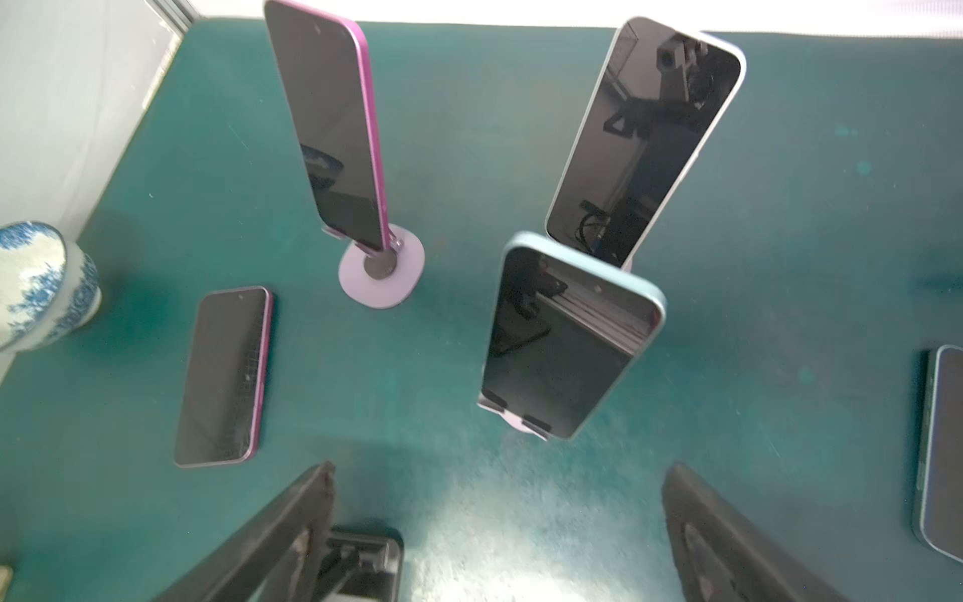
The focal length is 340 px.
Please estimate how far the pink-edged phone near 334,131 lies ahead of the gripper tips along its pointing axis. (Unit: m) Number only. 0.18
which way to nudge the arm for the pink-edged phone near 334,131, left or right left
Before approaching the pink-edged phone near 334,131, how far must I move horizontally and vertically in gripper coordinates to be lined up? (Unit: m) 0.11 left; 0.08 up
